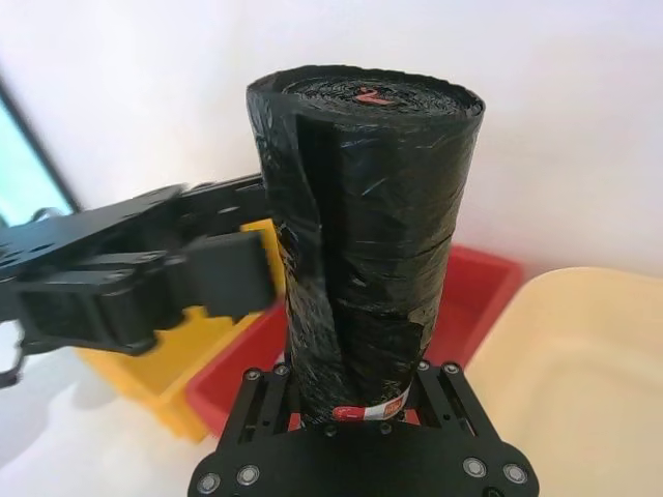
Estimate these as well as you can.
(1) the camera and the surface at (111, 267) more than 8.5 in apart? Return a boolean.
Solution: false
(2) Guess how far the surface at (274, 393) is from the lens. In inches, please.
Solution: 5.4
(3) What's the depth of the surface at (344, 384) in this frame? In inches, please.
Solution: 4.5
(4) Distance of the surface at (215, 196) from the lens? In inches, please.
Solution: 6.3
